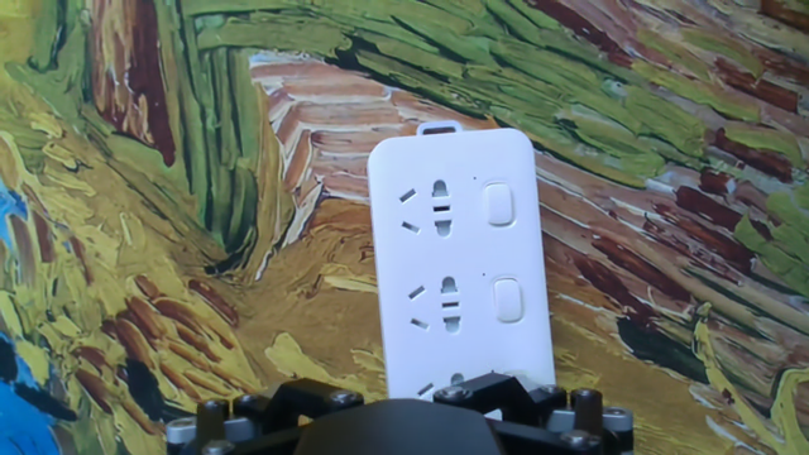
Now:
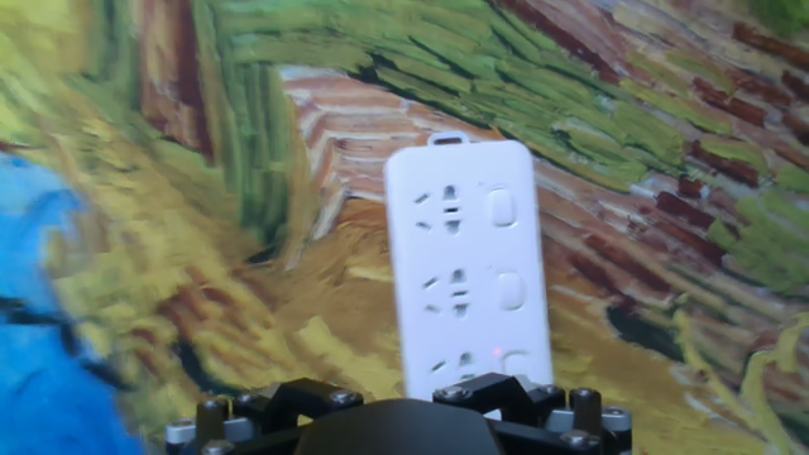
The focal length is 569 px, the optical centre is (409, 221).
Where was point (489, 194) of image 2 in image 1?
[483, 190]
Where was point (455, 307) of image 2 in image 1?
[445, 321]
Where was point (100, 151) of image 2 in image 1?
[48, 148]
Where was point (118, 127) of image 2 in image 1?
[68, 121]
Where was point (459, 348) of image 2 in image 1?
[450, 367]
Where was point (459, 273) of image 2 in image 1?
[449, 281]
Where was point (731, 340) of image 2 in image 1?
[759, 356]
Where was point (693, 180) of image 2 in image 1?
[717, 172]
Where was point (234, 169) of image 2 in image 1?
[196, 167]
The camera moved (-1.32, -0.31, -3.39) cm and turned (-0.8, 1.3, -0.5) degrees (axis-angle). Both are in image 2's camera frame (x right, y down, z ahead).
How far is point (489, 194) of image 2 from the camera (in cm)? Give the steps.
Match in image 1: (483, 190)
Lens distortion: small
With the camera's turn undone = (483, 190) rotated by (0.8, -1.3, 0.5) degrees = (470, 183)
Disparity in x = 470 - 489 = -19 px
Pixels from centre = 470 - 409 = 61 px
Depth = (focal length × move right - pixels from centre × move ahead) / disparity = (569 × (-1.32) - 61 × (-3.39)) / (-19) = (-751.08 - (-206.79)) / (-19) = -544.29 / (-19) = 28.6 cm
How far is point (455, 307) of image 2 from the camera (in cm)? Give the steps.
Match in image 1: (445, 321)
Lens distortion: small
With the camera's turn undone = (445, 321) rotated by (0.8, -1.3, 0.5) degrees = (431, 313)
Disparity in x = 431 - 455 = -24 px
Pixels from centre = 431 - 409 = 22 px
Depth = (focal length × move right - pixels from centre × move ahead) / disparity = (569 × (-1.32) - 22 × (-3.39)) / (-24) = (-751.08 - (-74.58)) / (-24) = -676.5 / (-24) = 28.2 cm
